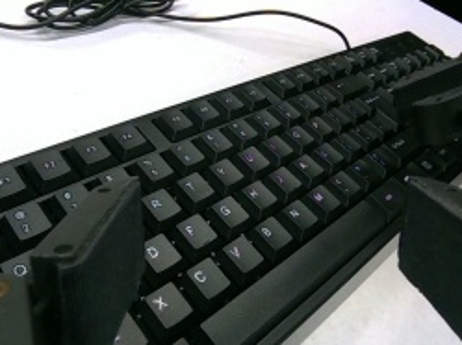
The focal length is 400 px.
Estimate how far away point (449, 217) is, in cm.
8.1
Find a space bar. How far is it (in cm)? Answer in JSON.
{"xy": [245, 319], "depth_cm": 14.8}
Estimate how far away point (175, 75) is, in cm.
27.5
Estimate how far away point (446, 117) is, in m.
0.189
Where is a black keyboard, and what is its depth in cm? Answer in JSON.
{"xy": [275, 162], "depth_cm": 21.0}
